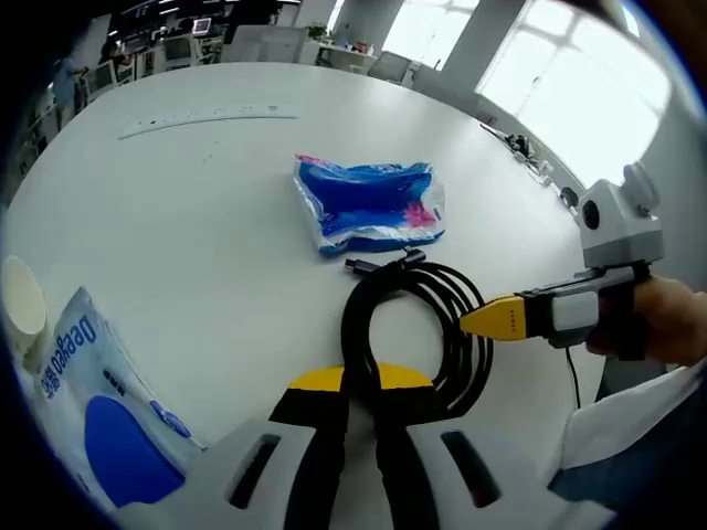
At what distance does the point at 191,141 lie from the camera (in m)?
0.190

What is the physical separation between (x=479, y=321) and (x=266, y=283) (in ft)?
0.456

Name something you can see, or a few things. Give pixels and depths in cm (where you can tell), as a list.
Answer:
- white counter [188,221]: 13.9 cm
- white-and-blue pouch [94,403]
- long pale strip [210,116]: 23.2 cm
- paper cup [22,304]
- coiled black cable [414,331]
- blue tissue pack [370,204]: 19.2 cm

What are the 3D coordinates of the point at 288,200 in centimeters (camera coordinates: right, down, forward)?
(-6.0, -5.2, 18.3)

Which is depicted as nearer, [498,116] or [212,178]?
[212,178]

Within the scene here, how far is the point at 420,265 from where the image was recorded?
0.562 feet

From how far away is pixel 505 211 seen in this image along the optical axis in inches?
13.15

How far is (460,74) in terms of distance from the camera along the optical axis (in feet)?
5.996

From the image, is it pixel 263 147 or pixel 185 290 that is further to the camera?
pixel 263 147

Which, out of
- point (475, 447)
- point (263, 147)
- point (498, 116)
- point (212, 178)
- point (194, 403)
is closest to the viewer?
point (475, 447)

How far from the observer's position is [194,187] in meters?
0.158

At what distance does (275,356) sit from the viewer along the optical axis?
0.114 meters

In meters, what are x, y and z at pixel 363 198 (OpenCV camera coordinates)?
(0.002, -0.052, 0.184)

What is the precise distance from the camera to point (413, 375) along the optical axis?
0.094 m

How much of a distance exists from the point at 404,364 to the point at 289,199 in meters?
0.154

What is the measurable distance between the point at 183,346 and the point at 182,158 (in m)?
0.194

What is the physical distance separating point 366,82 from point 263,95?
471 millimetres

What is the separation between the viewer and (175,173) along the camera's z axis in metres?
0.158
